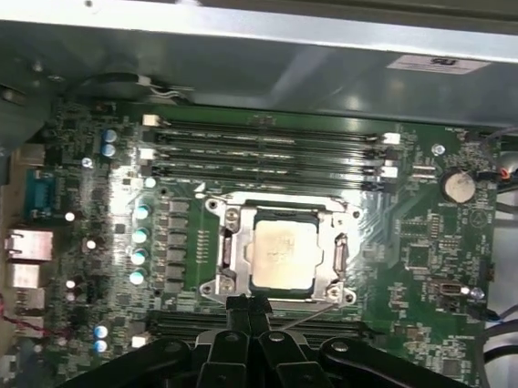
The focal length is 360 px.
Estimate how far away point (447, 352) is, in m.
0.243
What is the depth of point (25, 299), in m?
0.218
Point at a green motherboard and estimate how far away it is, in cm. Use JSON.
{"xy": [427, 261], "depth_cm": 24.2}
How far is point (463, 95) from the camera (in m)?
0.166
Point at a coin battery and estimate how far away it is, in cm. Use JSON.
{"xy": [456, 186], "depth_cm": 23.5}
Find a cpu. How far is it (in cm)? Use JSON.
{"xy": [283, 254], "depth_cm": 23.0}
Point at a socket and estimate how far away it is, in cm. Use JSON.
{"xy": [228, 252], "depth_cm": 23.3}
